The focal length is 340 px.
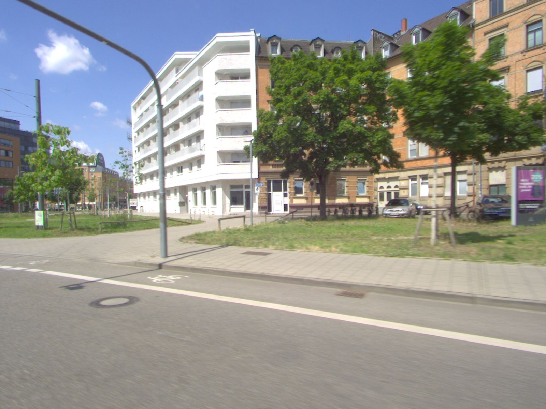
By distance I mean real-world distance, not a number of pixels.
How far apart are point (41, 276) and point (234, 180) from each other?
29.7 metres

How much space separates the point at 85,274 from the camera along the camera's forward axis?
25.8 feet

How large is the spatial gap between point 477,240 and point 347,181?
88.1ft

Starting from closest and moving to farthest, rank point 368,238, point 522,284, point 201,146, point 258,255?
point 522,284, point 258,255, point 368,238, point 201,146

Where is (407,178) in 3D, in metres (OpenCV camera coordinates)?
(13.76, -2.58, 34.84)

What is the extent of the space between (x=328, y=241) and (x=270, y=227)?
20.1ft

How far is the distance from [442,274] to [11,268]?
10471 millimetres

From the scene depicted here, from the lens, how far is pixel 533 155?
86.5ft

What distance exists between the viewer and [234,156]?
3722 cm

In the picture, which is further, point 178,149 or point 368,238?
point 178,149

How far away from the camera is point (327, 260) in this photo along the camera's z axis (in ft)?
28.3

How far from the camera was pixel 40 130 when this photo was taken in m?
20.6

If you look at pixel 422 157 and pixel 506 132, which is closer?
pixel 506 132

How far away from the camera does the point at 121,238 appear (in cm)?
1494

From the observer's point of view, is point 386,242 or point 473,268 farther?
point 386,242

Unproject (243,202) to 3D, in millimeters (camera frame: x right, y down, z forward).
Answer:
(-3355, -205, 37361)

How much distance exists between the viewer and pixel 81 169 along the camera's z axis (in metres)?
19.1

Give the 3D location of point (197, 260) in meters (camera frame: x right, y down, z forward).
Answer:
(-2.03, 1.47, 8.96)

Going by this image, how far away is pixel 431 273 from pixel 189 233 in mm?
11120

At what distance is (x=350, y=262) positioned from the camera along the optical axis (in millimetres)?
8291

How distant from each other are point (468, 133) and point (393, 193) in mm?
28330

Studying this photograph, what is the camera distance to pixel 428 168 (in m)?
33.1

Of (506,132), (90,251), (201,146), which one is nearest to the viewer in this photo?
(90,251)
